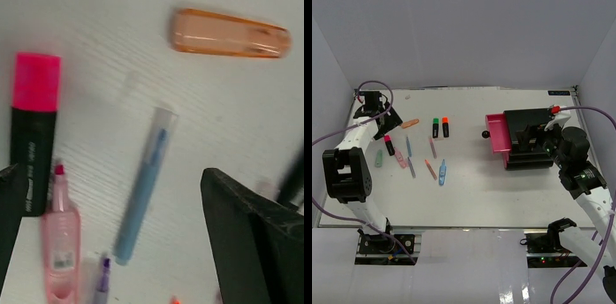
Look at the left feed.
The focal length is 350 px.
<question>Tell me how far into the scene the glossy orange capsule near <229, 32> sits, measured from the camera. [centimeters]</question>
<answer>Approximately 22.6 centimeters</answer>
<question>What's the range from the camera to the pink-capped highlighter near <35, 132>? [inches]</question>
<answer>Approximately 8.0 inches</answer>
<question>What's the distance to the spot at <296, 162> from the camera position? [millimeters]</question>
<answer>Approximately 289 millimeters</answer>
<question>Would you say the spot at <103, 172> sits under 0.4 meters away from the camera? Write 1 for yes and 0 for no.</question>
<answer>1</answer>
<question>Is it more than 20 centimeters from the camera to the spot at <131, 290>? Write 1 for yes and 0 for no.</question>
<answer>1</answer>
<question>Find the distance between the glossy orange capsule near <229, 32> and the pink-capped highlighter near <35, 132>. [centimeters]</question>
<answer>Approximately 13.9 centimeters</answer>
